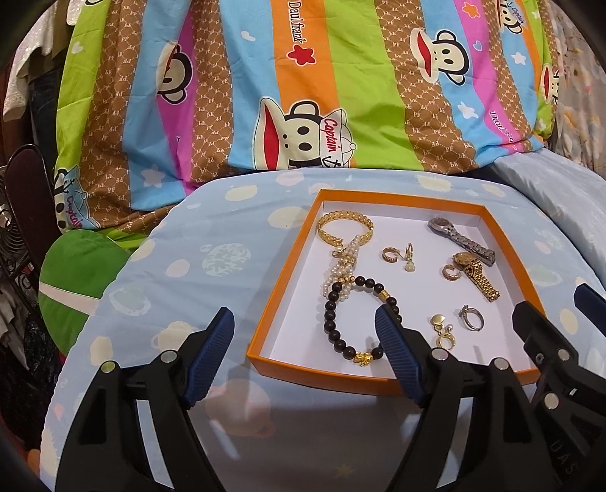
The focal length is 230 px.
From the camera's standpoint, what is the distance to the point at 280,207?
11.79 inches

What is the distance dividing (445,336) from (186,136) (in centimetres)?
61.8

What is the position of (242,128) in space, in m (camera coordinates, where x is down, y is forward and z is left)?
(-0.257, 0.455, 0.132)

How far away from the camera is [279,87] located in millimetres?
411

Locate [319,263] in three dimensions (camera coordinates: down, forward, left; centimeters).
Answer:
(1.6, 21.2, -1.5)

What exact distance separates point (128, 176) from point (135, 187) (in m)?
0.03

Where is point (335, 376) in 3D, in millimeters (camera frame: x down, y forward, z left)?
(69, 108, -17)

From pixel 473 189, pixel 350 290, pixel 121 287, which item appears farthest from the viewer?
pixel 473 189

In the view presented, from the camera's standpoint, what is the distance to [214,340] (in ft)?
0.27

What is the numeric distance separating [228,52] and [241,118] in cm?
18.8

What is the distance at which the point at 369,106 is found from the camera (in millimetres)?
425

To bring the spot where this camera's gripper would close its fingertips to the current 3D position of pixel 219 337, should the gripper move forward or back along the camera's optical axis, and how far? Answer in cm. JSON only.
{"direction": "back", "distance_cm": 4.1}

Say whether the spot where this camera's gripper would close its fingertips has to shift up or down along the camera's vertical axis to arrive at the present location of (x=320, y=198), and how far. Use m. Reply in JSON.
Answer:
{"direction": "up", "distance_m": 0.088}

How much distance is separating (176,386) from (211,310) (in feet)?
0.42

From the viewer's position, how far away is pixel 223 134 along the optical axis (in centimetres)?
46.8

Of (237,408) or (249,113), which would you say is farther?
(249,113)

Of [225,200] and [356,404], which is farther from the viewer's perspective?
[225,200]

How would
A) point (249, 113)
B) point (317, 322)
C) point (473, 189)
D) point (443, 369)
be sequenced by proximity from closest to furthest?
point (443, 369) < point (317, 322) < point (473, 189) < point (249, 113)

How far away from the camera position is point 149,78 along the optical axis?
326mm

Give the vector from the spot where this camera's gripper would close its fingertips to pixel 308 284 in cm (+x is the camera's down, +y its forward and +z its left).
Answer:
(-0.2, 6.2, -0.5)

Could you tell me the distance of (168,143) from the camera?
0.47 meters

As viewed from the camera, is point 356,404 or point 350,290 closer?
point 356,404

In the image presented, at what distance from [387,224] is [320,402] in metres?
0.20

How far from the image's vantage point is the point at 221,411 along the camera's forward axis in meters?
0.11

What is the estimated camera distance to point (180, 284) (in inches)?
8.10

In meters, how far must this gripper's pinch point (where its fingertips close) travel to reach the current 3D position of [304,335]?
0.04

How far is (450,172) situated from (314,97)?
0.34 meters
